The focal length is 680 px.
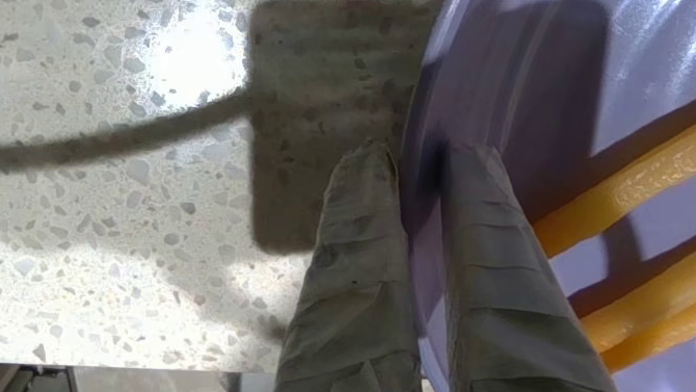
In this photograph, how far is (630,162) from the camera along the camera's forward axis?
0.463ft

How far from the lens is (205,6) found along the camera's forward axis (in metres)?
0.127

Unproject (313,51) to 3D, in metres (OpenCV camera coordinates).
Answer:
(-0.007, -0.028, 0.130)

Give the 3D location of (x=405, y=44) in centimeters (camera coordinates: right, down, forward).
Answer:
(1.1, -2.9, 12.9)

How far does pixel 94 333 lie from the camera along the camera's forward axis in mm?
158

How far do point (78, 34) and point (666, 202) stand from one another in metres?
0.126

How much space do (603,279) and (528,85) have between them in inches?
1.95

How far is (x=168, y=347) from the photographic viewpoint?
0.525 feet

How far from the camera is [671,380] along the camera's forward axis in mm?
163

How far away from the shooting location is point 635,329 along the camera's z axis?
0.488ft

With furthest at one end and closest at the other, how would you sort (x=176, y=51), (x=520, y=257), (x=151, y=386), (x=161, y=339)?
1. (x=151, y=386)
2. (x=161, y=339)
3. (x=176, y=51)
4. (x=520, y=257)

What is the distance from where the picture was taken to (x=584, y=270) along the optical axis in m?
0.151

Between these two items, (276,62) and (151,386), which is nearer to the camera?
(276,62)

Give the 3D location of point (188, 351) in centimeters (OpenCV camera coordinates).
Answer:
(-3.8, 3.7, 16.1)

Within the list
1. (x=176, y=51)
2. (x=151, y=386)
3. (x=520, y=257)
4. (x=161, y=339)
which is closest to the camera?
(x=520, y=257)

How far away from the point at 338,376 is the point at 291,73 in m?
0.065

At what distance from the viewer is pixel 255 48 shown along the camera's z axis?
0.426 ft

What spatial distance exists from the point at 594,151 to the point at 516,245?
1.70 inches

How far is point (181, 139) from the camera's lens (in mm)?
138

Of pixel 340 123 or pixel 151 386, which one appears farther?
pixel 151 386

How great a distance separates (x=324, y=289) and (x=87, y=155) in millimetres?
66

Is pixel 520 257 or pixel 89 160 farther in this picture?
pixel 89 160

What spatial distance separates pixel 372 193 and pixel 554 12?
0.164 ft
